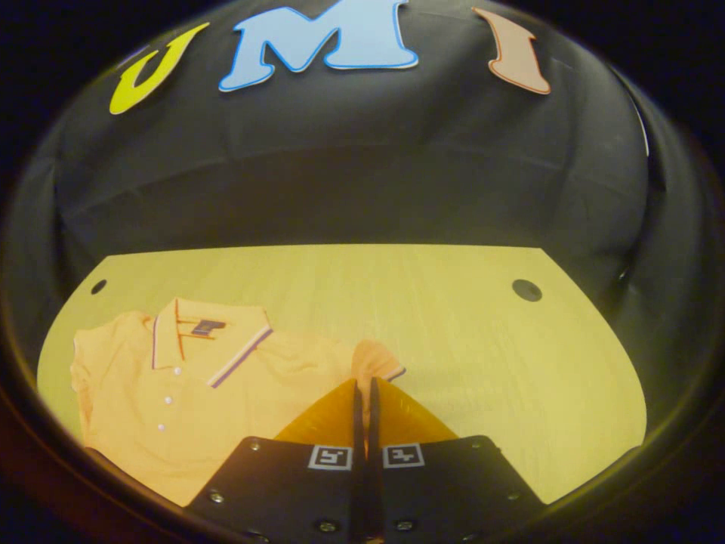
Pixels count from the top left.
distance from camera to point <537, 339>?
Close to 23.2 cm.

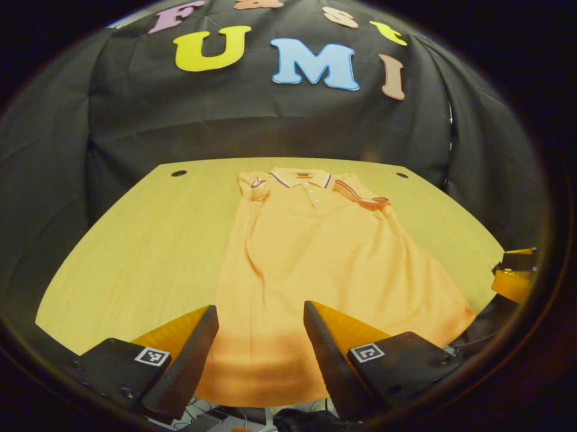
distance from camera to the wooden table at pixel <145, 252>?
Close to 25.4 cm.

